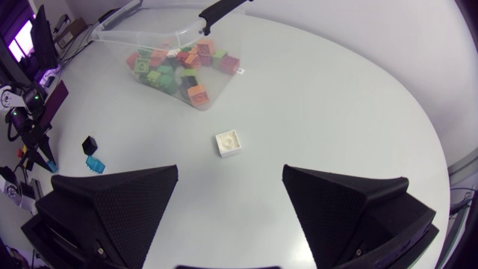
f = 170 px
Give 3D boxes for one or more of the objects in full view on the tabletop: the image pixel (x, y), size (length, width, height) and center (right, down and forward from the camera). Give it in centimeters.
- white toy block: [228, 142], [3.6, 3.2, 2.1], [-1.5, 1.6, 26.5] cm

